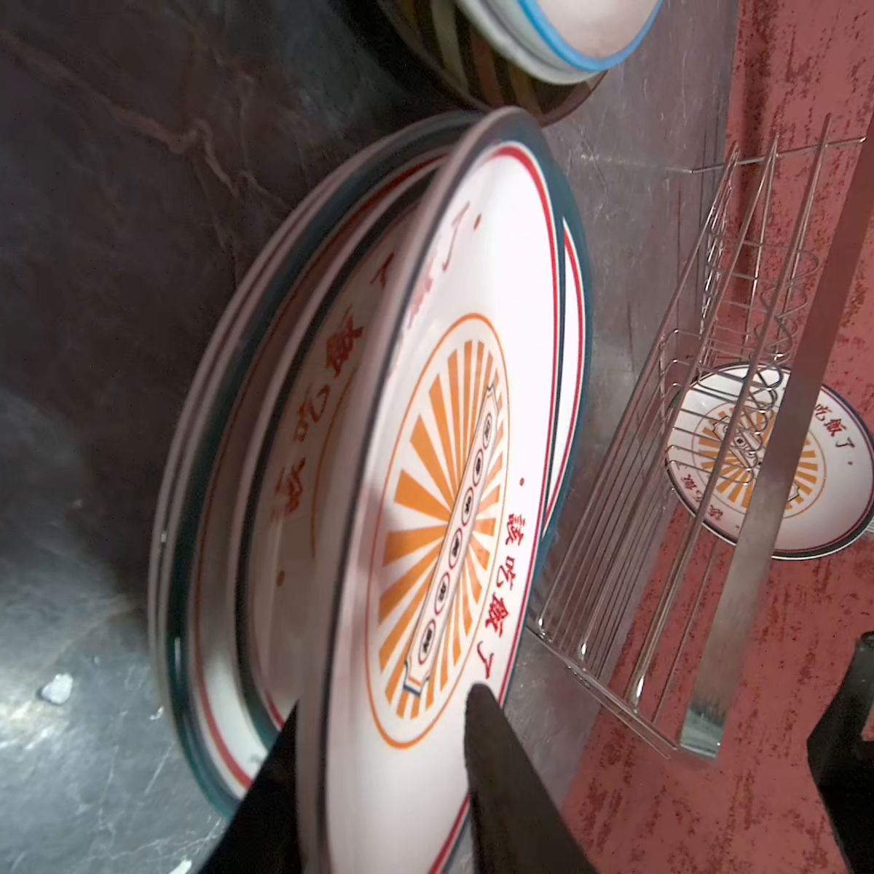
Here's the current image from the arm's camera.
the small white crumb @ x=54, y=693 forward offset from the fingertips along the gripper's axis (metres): 0.008
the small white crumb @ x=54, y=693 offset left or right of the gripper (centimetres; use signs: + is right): -7.0
